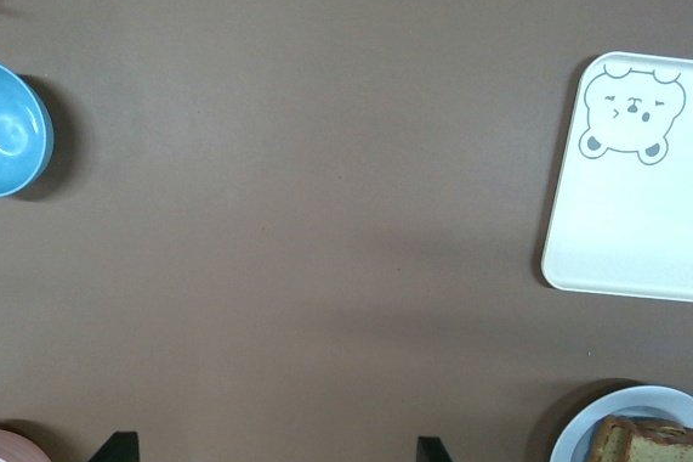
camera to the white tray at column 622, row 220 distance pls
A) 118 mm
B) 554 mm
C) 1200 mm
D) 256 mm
B)
